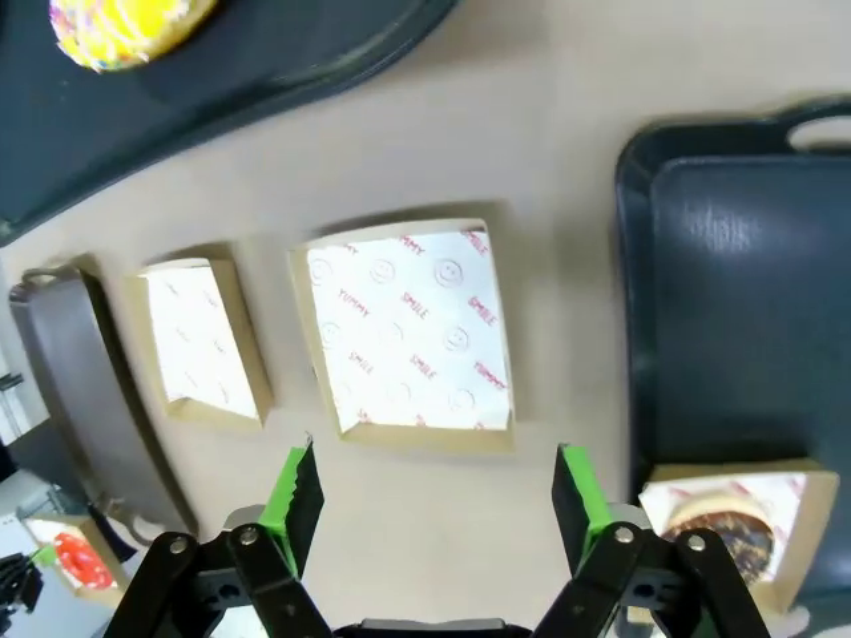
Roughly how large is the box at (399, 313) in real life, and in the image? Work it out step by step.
Actual size ≈ 15.4 cm
Endpoints: (388, 224), (417, 446)
Apparent size = √((417 − 388)² + (446 − 224)²) = 224 px
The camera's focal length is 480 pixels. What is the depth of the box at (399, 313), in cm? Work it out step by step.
Depth = focal length × actual size / apparent size = 480 × 15.4 / 224 = 33.0 cm
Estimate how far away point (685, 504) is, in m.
0.25
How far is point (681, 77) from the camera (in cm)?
20.6
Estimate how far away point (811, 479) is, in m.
0.23
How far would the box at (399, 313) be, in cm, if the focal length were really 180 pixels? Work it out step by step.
Depth = focal length × actual size / apparent size = 180 × 15.4 / 224 = 12.4 cm
